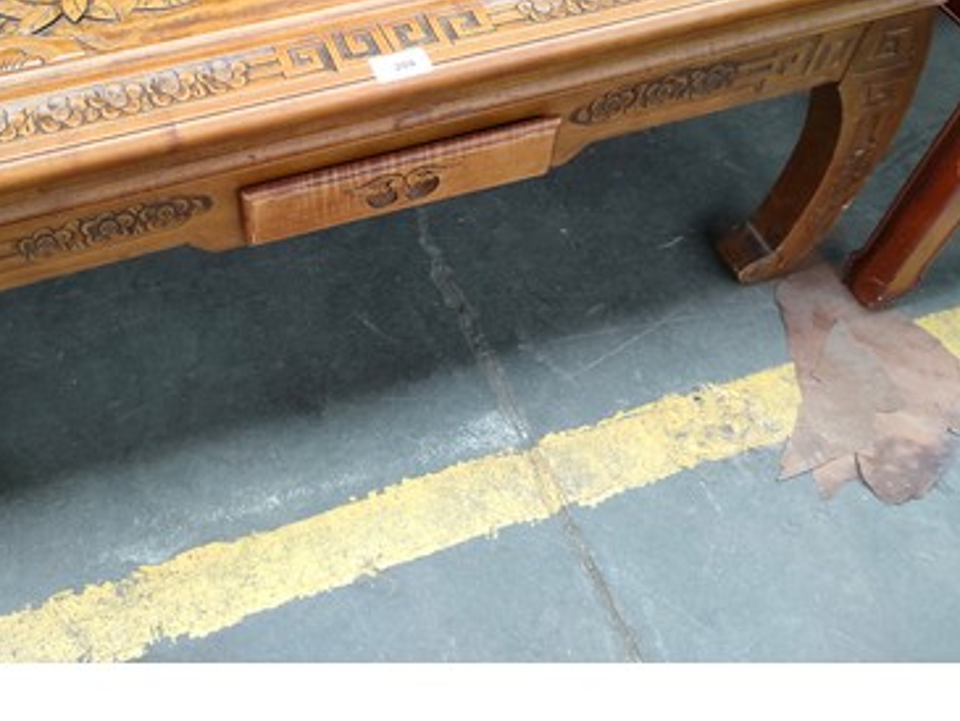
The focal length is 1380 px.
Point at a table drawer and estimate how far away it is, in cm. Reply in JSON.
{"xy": [395, 180], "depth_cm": 105.4}
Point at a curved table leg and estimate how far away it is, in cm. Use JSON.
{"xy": [835, 151], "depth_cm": 121.2}
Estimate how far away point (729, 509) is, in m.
1.201
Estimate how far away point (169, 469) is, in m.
1.247
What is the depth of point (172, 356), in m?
1.329
